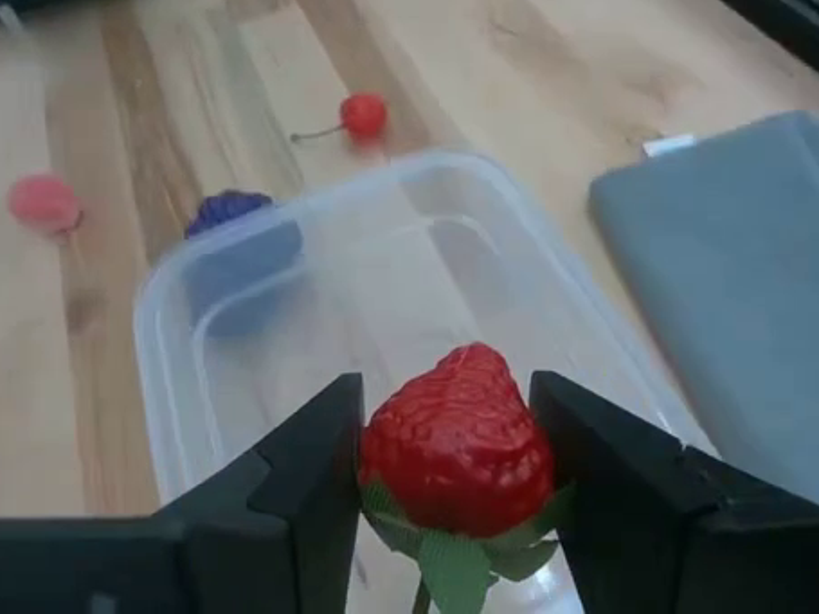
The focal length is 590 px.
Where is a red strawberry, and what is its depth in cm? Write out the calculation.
Position in the image: (456, 445)
Edges: (410, 380), (494, 533)
Size in the image = √((494 − 410)² + (533 − 380)²) = 175 px
True size ≈ 2.7 cm
Depth = focal length × true size ÷ size in the image = 590 × 2.7 ÷ 175 = 9.1 cm
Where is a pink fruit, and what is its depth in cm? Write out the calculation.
Position in the image: (40, 200)
Edges: (19, 180), (69, 229)
Size in the image = √((69 − 19)² + (229 − 180)²) = 70 px
True size ≈ 3.5 cm
Depth = focal length × true size ÷ size in the image = 590 × 3.5 ÷ 70 = 29.5 cm
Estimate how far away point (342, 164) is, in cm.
31.0
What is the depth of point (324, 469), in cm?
7.0
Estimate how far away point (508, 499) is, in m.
0.081
